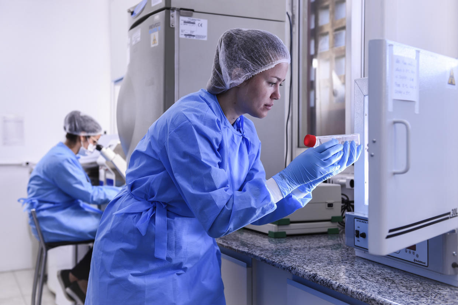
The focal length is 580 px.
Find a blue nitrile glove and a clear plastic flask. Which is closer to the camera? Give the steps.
Blue nitrile glove: pixel (309, 166), depth ≈ 173.9 cm
Clear plastic flask: pixel (326, 138), depth ≈ 191.5 cm
Comparison: 173.9 < 191.5
Answer: blue nitrile glove
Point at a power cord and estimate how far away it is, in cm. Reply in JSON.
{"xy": [346, 208], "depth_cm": 259.7}
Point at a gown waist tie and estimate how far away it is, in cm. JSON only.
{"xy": [145, 219], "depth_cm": 182.2}
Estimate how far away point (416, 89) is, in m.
1.535
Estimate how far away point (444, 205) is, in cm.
166.0
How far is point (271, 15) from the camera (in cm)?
261.7
